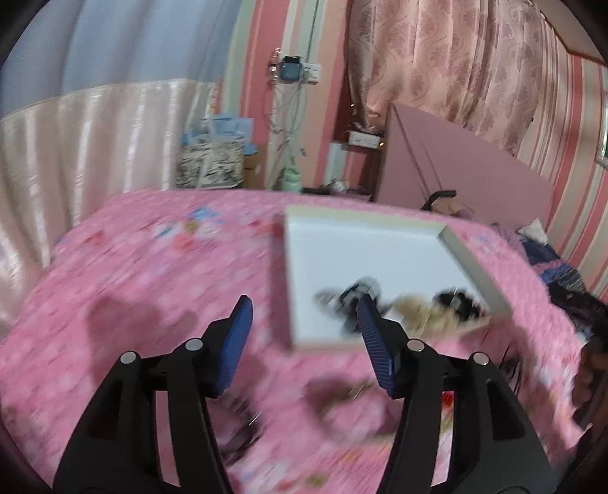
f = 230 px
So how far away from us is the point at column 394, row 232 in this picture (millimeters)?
411mm
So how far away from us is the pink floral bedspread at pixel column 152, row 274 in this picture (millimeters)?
238mm
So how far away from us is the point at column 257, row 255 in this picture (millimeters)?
308mm
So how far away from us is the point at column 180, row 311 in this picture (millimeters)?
213mm
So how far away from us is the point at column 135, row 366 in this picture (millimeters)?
55mm
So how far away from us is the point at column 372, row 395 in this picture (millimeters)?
174mm
